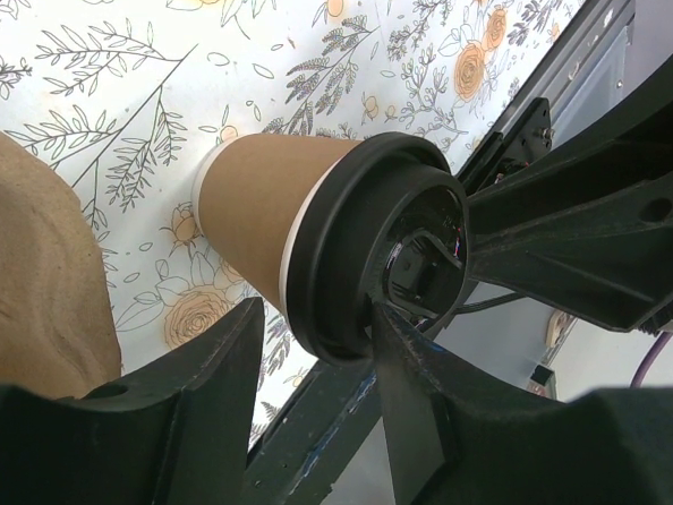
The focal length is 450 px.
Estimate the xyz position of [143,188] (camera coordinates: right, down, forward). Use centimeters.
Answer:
(-8.4, -2.8, 19.0)

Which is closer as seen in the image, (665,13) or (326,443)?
(326,443)

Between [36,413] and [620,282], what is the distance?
19.3 cm

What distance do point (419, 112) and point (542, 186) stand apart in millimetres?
136

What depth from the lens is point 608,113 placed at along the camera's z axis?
18.3 centimetres

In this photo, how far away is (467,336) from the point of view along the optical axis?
0.501 m

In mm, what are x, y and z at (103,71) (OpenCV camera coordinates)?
(-88, -69, 165)

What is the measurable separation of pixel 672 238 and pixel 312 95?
17.3cm

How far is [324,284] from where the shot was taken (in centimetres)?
13.6

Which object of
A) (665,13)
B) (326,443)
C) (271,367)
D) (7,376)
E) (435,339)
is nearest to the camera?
(7,376)

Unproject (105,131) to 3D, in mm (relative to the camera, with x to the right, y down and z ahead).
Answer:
(-91, -48, 172)

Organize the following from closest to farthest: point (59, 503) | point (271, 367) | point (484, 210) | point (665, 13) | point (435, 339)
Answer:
point (59, 503), point (484, 210), point (271, 367), point (435, 339), point (665, 13)

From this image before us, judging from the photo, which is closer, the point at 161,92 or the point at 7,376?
the point at 7,376

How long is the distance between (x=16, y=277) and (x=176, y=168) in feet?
0.330

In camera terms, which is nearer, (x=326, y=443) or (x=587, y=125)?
(x=326, y=443)

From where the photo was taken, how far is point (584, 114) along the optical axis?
1.703ft

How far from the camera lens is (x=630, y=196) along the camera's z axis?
0.155m

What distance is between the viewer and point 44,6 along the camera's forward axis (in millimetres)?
146

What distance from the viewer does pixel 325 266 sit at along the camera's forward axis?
0.135 meters

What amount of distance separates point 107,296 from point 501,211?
0.544 feet

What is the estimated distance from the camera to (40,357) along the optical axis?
0.376 feet

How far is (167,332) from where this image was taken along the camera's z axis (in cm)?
22.3

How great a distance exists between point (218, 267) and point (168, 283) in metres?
0.028
